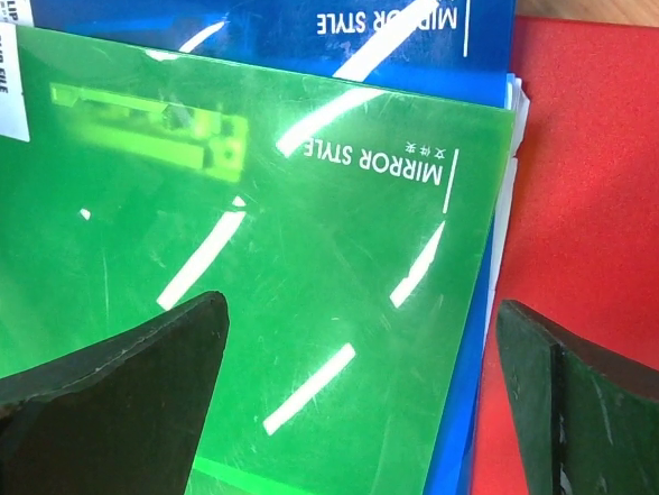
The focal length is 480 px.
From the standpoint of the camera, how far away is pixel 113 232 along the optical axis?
0.822 feet

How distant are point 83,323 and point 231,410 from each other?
10.0 cm

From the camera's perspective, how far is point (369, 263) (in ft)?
0.63

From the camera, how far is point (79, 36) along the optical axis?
0.22m

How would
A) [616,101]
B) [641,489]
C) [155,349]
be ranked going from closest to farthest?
[641,489]
[155,349]
[616,101]

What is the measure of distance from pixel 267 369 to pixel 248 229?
6.7cm

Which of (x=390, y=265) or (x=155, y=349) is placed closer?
(x=155, y=349)

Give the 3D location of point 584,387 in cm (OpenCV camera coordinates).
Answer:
(4.4, 2.4, 7.9)

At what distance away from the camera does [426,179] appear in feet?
0.56

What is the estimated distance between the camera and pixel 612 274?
0.16 m

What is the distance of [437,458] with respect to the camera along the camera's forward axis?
201 mm

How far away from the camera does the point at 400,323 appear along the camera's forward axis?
0.19 meters

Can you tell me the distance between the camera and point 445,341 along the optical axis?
18.6cm

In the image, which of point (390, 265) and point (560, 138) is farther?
point (390, 265)

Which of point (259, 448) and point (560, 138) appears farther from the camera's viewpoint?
point (259, 448)

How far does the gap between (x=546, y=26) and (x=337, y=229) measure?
105mm

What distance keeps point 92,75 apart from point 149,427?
174 millimetres

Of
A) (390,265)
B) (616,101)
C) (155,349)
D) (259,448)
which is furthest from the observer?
(259,448)

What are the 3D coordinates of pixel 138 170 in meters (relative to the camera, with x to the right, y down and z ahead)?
(-0.087, -0.035, 0.230)

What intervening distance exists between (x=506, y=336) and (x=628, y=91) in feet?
0.30

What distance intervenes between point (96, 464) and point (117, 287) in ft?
0.61

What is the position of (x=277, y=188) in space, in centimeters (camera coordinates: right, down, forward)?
(-2.1, -2.4, 20.1)

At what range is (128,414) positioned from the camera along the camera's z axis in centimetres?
9.6
